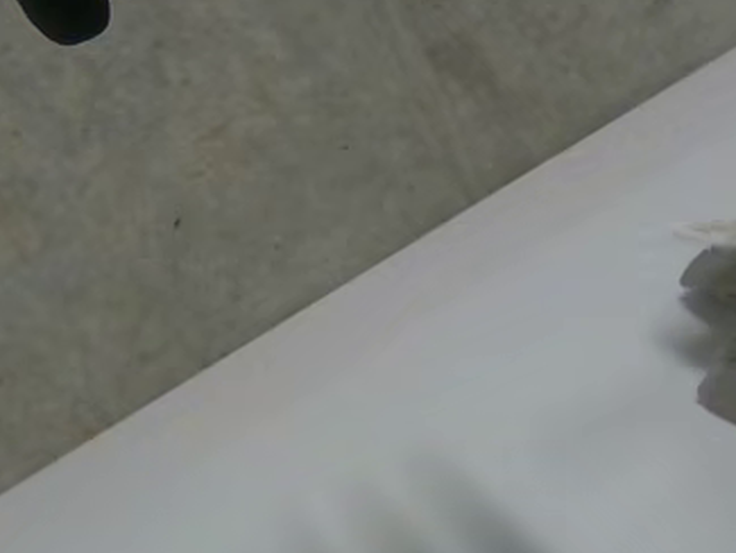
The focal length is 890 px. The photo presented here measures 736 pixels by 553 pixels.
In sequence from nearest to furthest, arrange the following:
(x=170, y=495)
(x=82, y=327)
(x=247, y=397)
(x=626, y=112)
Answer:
(x=170, y=495) → (x=247, y=397) → (x=82, y=327) → (x=626, y=112)

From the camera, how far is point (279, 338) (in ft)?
2.013

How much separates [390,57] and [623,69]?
0.642ft

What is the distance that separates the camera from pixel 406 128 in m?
0.655

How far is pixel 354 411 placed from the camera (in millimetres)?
445

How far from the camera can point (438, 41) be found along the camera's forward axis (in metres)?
0.653

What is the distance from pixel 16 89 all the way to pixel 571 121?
40.0 centimetres

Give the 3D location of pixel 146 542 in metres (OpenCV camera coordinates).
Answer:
(-0.105, 0.127, 0.430)

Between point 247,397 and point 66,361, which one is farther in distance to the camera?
point 66,361

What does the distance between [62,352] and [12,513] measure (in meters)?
0.108

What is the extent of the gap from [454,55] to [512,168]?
0.320 ft

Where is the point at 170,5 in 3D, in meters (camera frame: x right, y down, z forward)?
(-0.131, -0.181, 0.598)

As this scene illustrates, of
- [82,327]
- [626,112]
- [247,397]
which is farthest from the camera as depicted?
[626,112]

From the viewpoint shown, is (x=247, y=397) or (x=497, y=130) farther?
(x=497, y=130)

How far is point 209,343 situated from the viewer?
63.6 centimetres

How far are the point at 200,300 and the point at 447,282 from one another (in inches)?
7.39

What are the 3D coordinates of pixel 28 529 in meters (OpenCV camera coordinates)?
(-0.195, 0.145, 0.524)

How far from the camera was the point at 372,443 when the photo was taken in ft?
1.328

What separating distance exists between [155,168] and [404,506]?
0.349 meters

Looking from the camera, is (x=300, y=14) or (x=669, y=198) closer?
(x=669, y=198)

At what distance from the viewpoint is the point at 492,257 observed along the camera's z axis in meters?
0.545

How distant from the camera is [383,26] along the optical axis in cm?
64.0

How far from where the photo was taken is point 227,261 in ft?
2.076
